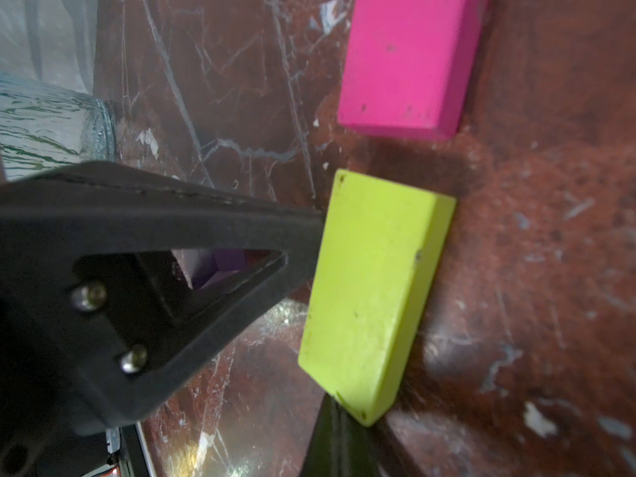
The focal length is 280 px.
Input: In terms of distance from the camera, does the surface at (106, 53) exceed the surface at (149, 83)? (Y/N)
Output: Y
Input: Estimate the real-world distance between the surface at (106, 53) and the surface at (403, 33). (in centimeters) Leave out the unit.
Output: 37.0
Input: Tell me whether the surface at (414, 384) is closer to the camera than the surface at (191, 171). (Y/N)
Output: Y
